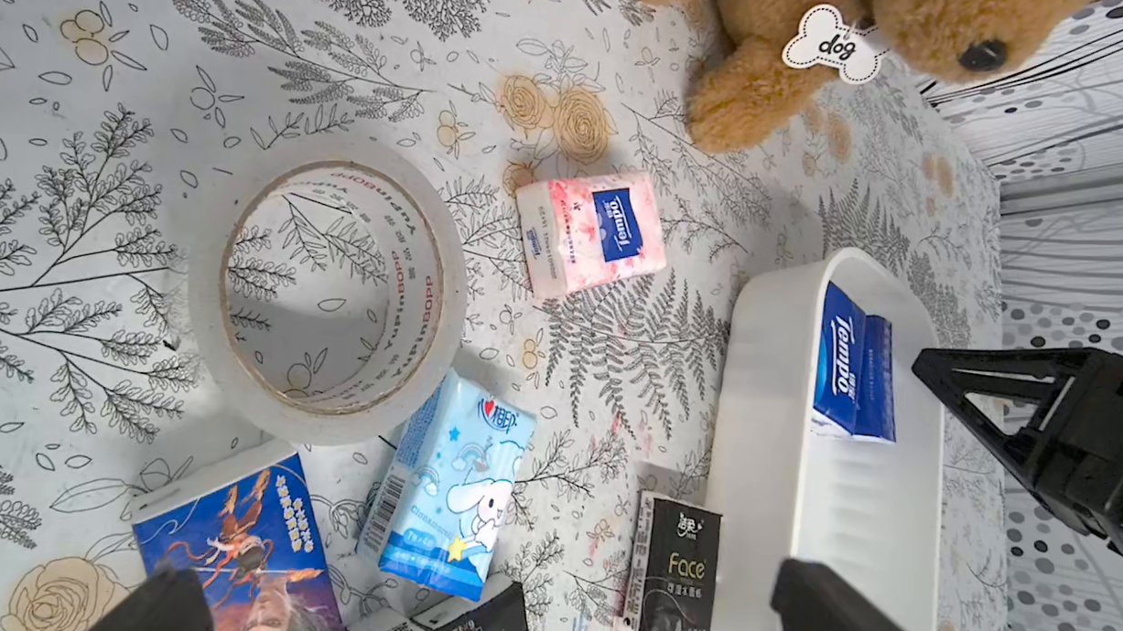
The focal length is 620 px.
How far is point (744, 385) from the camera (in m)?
0.36
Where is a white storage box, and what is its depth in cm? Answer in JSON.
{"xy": [825, 499], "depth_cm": 43.2}
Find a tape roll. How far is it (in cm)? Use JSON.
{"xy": [336, 209], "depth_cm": 25.7}
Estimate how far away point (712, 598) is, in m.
0.32
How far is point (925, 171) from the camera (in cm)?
60.4
